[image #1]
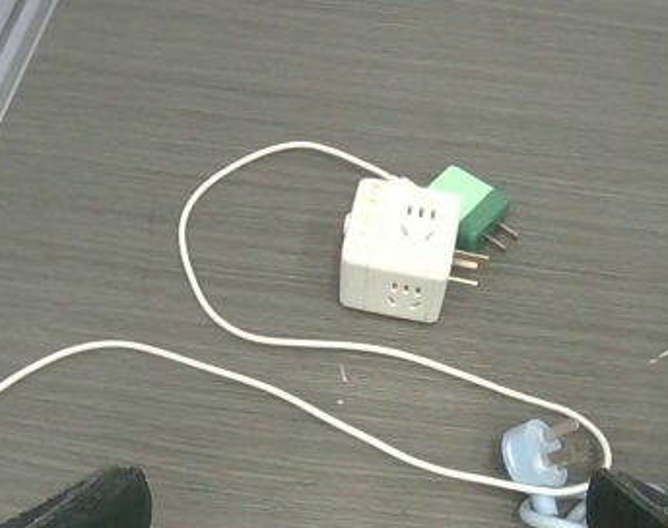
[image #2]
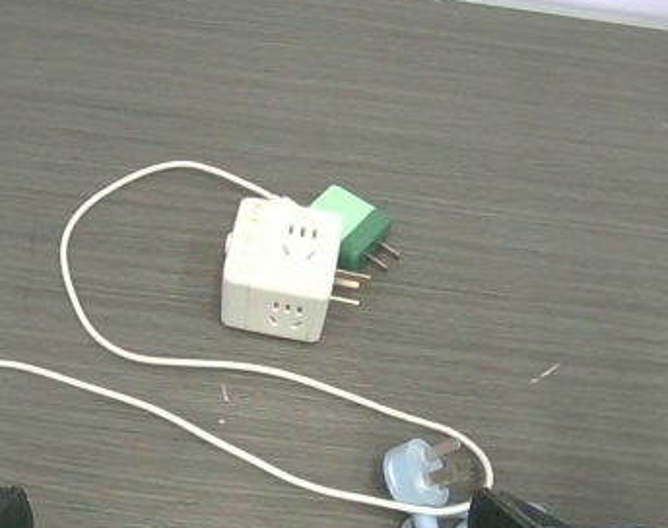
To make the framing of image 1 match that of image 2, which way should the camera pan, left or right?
Right
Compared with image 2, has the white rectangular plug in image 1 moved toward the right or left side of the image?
Right
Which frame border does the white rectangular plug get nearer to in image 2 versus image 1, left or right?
Left
